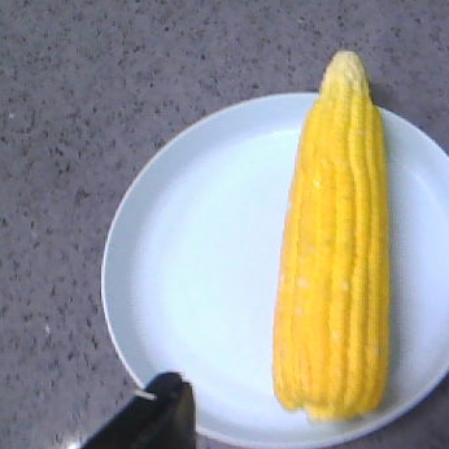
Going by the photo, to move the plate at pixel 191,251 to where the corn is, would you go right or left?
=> right
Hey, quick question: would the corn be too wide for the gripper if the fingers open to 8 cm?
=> No
